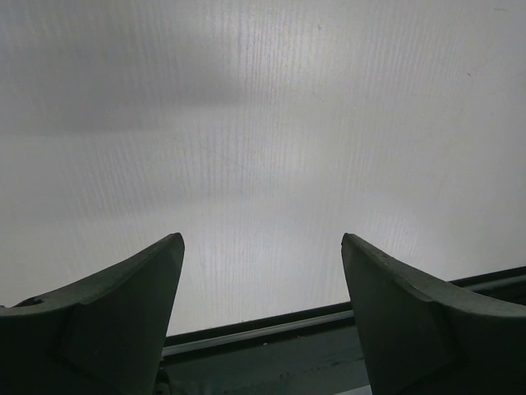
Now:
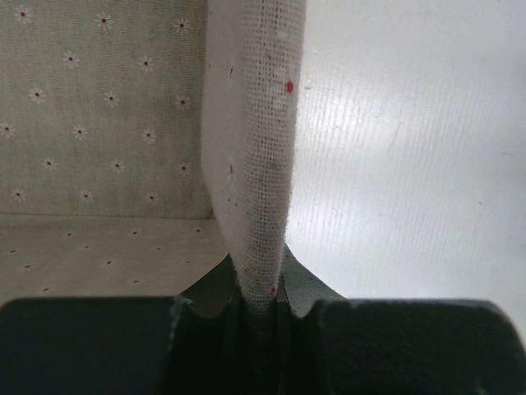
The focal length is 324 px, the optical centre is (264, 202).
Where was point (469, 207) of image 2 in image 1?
[458, 80]
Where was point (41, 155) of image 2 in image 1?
out of view
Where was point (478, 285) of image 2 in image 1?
[461, 170]
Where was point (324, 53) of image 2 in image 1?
out of view
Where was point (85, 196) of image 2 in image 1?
out of view
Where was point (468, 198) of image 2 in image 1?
[457, 69]
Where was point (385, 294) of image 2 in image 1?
[372, 192]
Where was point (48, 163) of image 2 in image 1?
out of view
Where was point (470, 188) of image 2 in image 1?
[461, 56]
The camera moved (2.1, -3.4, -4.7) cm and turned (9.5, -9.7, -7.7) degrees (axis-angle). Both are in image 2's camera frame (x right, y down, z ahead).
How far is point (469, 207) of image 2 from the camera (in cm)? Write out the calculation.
Same point in image 1: (458, 80)
Lens distortion: small
With the camera's turn undone = (458, 80) rotated by (-9.5, 9.7, 7.7) degrees = (544, 159)
Parallax in x = 544 - 469 = 75 px
Pixels from centre = 544 - 264 = 280 px
Depth = (focal length * move right - pixels from centre * move ahead) / parallax = (324 * 2.1 - 280 * (-4.7)) / 75 = (680.4 - (-1316)) / 75 = 1996.4 / 75 = 26.6 cm
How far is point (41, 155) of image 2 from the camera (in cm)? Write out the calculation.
Same point in image 1: out of view, so can't triangulate
Depth ≈ 22.1 cm
